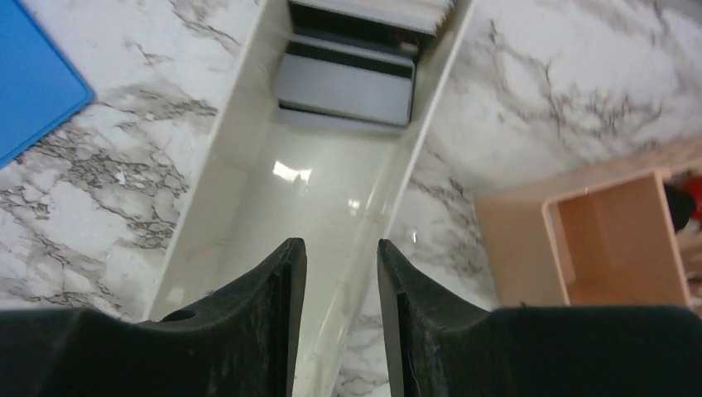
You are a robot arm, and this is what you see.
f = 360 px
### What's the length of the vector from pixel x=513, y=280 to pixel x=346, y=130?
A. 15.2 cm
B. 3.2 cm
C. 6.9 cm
A

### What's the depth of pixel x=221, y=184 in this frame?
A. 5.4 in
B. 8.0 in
B

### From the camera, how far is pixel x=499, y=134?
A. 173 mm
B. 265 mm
B

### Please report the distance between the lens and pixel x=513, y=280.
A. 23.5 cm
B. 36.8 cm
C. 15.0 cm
A

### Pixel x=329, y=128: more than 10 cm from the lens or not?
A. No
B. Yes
B

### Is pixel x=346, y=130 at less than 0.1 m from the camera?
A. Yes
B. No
B

